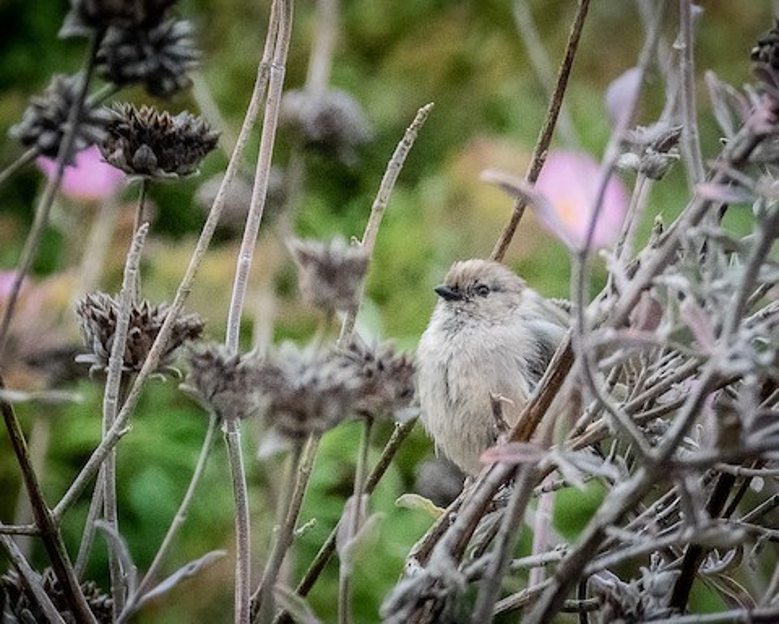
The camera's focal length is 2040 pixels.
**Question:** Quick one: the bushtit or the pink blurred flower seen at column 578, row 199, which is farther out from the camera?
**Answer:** pink blurred flower

